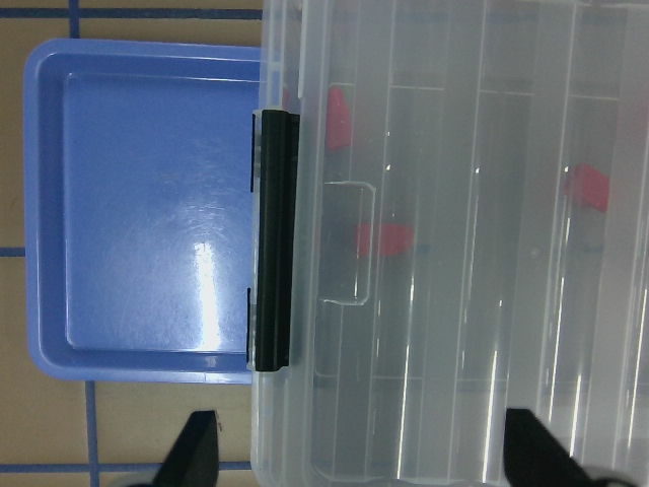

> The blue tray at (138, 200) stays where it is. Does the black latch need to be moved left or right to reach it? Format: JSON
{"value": "left"}
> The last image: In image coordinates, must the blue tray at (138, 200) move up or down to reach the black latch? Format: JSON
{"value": "up"}
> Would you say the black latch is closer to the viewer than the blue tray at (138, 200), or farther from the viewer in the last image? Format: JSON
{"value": "closer"}
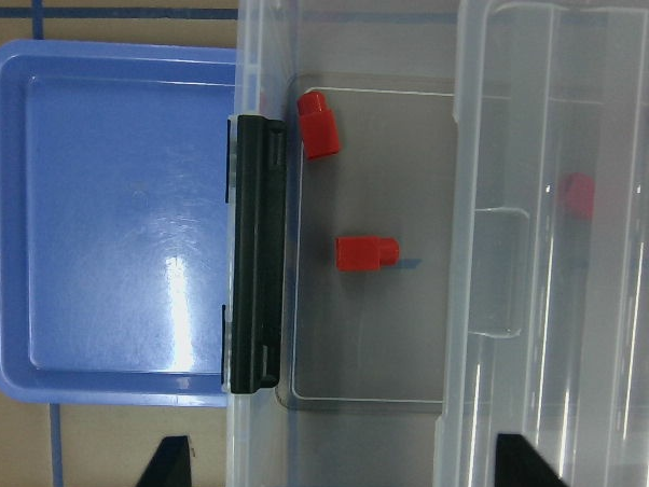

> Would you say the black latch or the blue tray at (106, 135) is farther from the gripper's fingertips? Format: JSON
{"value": "blue tray"}
